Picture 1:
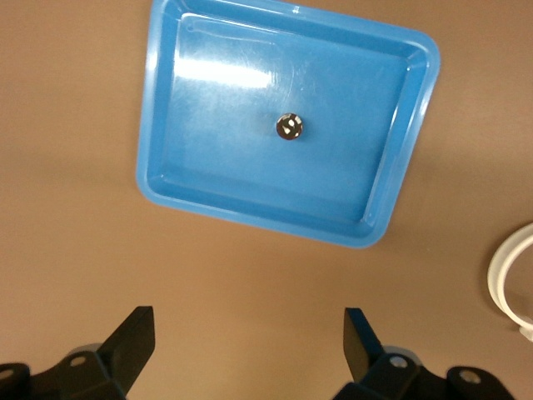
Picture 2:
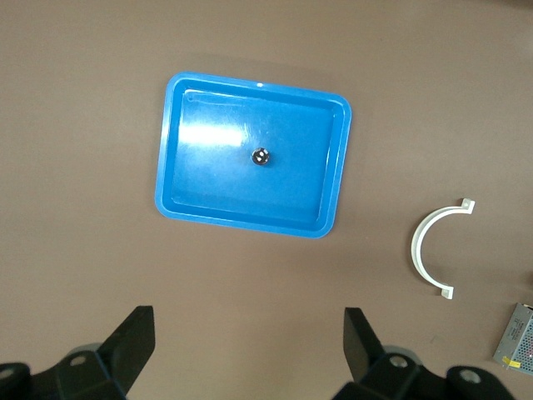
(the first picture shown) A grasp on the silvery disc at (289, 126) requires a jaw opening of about 3cm.
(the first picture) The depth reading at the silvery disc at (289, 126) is 37cm.
